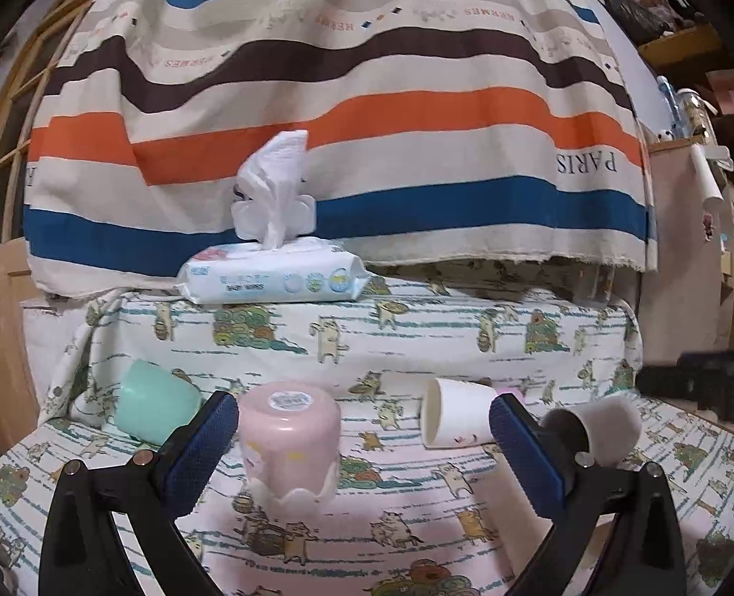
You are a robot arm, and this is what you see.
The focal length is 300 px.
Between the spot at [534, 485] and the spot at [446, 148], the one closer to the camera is the spot at [534, 485].
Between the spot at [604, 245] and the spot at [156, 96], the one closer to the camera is the spot at [156, 96].
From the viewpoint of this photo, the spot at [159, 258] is 12.6 inches away.
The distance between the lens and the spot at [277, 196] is 11.9 inches.
